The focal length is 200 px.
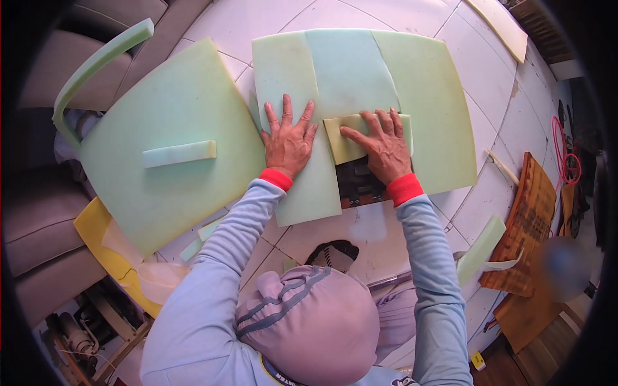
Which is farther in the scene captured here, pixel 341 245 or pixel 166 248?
pixel 166 248

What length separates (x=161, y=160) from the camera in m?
0.46

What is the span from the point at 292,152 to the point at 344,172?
0.15 meters

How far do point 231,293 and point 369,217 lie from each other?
412mm

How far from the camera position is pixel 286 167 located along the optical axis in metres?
0.38

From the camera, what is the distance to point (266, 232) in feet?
1.91

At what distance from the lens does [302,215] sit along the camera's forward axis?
0.44 meters

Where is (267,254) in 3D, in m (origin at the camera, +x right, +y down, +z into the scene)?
(-0.120, 0.165, 0.584)

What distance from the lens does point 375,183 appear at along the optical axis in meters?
0.45

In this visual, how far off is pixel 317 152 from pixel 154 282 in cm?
87.5

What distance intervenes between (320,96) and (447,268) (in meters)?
0.43

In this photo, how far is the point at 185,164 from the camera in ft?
1.61

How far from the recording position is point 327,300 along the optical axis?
17.1 cm

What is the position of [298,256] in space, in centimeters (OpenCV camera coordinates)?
(-2.4, 16.7, 57.6)

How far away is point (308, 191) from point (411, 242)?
237 millimetres

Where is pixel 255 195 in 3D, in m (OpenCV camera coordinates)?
(-0.096, -0.009, 0.366)

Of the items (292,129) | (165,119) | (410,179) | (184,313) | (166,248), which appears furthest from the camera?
(166,248)

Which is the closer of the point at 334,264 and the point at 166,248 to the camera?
the point at 334,264

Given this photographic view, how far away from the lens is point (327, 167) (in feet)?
1.38

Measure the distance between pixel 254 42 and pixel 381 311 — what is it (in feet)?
2.58

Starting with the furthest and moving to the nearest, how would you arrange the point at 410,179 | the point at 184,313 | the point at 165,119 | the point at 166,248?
the point at 166,248
the point at 165,119
the point at 410,179
the point at 184,313

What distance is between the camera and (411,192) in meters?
0.33

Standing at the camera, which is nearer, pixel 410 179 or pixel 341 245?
pixel 410 179
